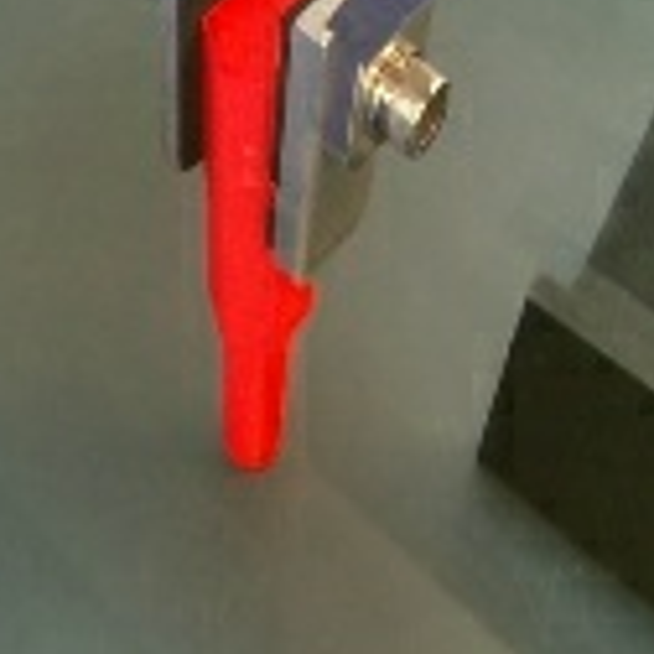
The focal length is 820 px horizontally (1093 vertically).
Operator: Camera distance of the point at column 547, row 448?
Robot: The camera is 19.5 cm from the point at column 547, row 448.
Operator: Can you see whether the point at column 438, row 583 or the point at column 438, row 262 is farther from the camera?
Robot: I think the point at column 438, row 262.
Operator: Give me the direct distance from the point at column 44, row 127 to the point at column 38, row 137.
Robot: About 0.4 cm, straight-line.
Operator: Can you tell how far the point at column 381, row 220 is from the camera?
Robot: Depth: 25.2 cm.
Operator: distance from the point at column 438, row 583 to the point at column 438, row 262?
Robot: It comes to 7.7 cm.
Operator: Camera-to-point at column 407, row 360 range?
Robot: I'd estimate 22.7 cm.
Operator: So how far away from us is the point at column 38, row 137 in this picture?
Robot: The point at column 38, row 137 sits about 25.8 cm away.
